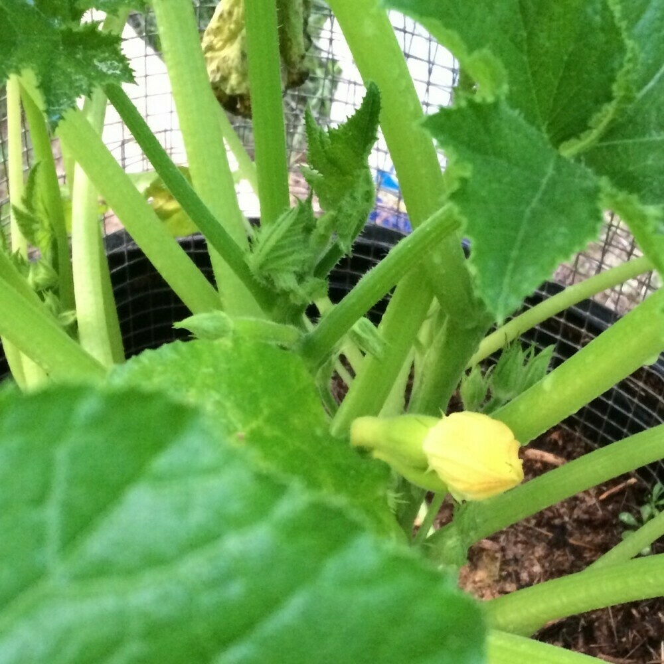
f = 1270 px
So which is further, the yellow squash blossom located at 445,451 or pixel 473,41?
The yellow squash blossom located at 445,451 is the farther one.
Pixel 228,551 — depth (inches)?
Maybe 17.0 in.
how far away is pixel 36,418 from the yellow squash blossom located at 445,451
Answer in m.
About 0.305 m, straight-line.
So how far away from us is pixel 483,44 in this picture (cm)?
The camera is 59.0 cm from pixel 483,44.
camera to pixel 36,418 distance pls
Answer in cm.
Depth: 42.9 cm.
